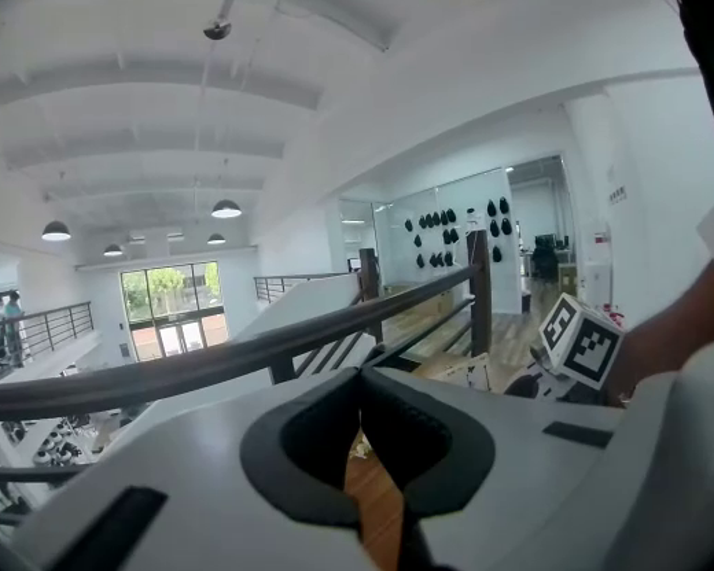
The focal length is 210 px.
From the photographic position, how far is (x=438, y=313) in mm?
3538

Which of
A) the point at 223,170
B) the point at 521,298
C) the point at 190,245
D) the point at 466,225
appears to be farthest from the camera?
the point at 190,245

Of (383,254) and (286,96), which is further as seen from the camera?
(383,254)

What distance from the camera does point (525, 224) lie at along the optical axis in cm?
496.5

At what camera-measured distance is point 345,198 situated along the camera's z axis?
11.937 feet

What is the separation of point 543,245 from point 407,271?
392.0 centimetres

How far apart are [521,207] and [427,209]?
3.76m

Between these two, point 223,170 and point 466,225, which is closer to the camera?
point 466,225

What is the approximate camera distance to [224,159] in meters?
3.04

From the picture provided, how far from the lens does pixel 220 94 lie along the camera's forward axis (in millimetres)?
1849

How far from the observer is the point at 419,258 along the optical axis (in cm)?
404.1

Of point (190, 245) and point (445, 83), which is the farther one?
point (190, 245)

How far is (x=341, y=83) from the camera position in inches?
83.33

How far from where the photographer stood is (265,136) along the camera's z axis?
124.49 inches

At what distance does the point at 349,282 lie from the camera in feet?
8.38

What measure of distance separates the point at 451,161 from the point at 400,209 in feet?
4.93

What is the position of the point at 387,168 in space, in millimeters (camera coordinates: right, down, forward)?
(376, -1410, 2250)

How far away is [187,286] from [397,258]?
5.89 meters

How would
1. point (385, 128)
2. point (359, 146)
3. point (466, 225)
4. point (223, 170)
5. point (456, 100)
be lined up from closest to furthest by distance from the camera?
1. point (456, 100)
2. point (385, 128)
3. point (359, 146)
4. point (466, 225)
5. point (223, 170)

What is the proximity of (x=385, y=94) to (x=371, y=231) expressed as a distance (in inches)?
111.48

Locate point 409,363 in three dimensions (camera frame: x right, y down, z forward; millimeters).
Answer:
(551, 820, 2097)

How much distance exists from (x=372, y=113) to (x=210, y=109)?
8.114 ft

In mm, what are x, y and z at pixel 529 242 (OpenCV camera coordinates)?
(5059, -1176, 4981)
